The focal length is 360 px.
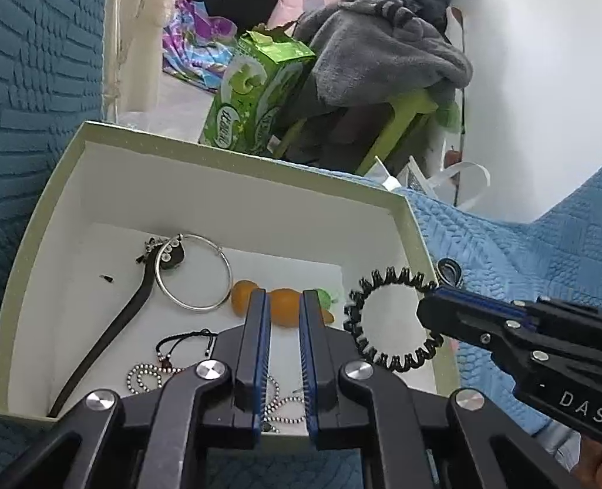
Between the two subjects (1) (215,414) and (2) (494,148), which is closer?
(1) (215,414)

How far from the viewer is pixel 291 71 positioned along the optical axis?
0.781 metres

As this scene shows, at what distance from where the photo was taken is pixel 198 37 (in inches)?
45.45

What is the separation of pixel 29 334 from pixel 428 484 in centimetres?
19.2

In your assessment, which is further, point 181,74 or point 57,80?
point 181,74

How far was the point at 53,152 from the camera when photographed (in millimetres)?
203

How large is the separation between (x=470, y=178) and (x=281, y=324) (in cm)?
79.7

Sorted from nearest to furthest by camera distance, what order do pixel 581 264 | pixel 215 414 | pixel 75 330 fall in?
pixel 215 414
pixel 75 330
pixel 581 264

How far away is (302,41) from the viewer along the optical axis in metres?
0.842

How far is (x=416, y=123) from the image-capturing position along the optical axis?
33.49 inches

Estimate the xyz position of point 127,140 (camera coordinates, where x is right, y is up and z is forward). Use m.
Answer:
(-0.112, 0.066, 0.207)

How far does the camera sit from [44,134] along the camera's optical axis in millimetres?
183

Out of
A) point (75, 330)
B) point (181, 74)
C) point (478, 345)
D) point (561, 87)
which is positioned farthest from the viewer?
point (181, 74)

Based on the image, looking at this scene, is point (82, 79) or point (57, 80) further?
point (82, 79)

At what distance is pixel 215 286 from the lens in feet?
0.950

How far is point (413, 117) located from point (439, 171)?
0.140m

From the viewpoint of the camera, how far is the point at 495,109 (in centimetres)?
80.9

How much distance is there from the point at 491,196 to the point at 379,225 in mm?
676

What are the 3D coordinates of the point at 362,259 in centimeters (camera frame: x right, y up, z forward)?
(5.5, -1.4, 32.2)

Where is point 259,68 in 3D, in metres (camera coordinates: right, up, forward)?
(-0.088, 0.376, 0.710)

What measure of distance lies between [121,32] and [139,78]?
0.263 m

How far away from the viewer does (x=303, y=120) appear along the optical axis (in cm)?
90.5

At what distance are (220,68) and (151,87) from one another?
447 millimetres
